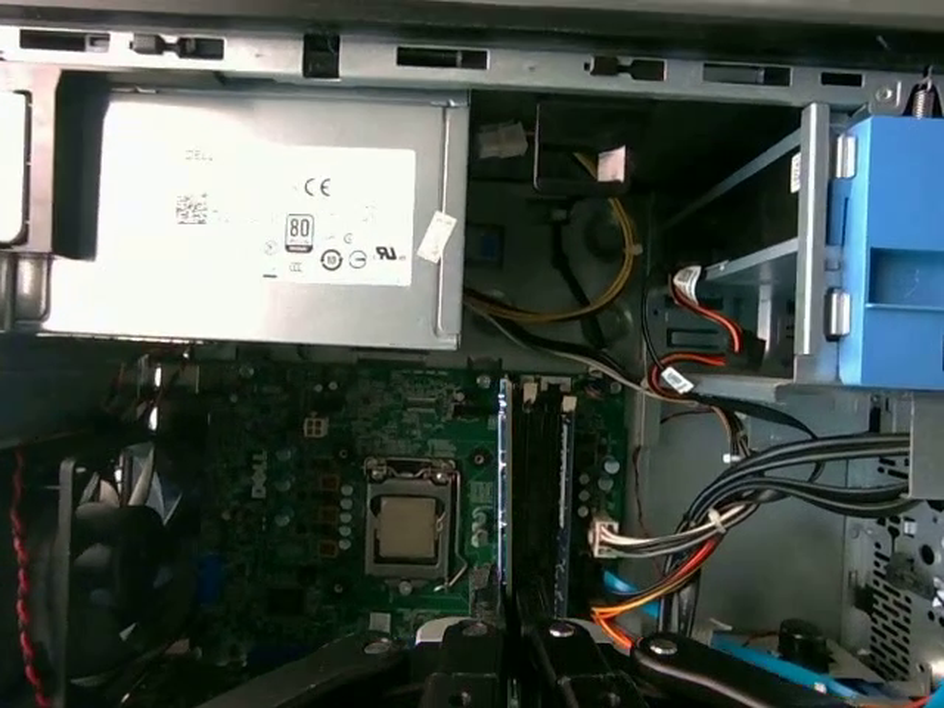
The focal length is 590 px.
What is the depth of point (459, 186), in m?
0.18
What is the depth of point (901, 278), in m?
0.17
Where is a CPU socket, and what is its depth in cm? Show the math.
Pixel: (410, 490)
Endpoints: (411, 459), (411, 578)
Size in pixels = 578 - 459 = 119 px
Real size: about 6.5 cm
Depth = focal length * real size / size in pixels = 590 * 6.5 / 119 = 32.2 cm
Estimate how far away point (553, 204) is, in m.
0.33
